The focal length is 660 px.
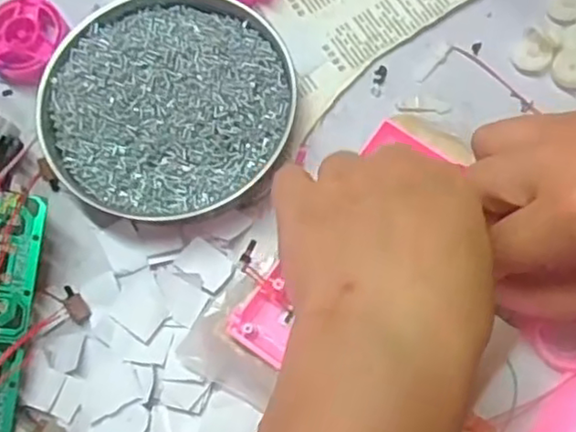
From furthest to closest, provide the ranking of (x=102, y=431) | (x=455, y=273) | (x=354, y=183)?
1. (x=102, y=431)
2. (x=354, y=183)
3. (x=455, y=273)

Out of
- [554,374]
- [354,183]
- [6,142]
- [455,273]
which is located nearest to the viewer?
[455,273]

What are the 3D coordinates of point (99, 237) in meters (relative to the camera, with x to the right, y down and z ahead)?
(-0.102, 0.012, 0.367)

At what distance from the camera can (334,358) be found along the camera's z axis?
188 millimetres

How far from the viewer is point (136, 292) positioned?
0.35 m

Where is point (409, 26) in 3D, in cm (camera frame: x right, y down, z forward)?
(7.2, -11.2, 38.9)

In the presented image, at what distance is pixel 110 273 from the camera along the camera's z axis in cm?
36.0

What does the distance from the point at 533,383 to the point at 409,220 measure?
127 mm

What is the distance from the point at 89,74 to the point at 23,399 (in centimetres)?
17.5

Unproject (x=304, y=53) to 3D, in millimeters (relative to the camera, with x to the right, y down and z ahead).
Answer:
(10, -95, 390)

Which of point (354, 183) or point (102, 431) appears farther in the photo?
point (102, 431)

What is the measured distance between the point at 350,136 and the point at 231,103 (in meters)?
0.07

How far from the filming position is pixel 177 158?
371mm

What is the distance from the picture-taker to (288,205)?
26.6 centimetres

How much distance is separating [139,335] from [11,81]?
0.556 ft

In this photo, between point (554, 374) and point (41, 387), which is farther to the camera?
point (41, 387)

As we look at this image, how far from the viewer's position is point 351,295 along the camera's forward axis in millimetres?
201

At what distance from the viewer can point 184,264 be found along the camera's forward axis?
357 millimetres

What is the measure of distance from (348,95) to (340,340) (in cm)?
21.8

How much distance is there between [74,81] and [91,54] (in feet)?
0.06

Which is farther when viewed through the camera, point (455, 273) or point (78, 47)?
point (78, 47)

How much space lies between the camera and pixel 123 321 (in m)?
0.35

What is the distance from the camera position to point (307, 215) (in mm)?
250
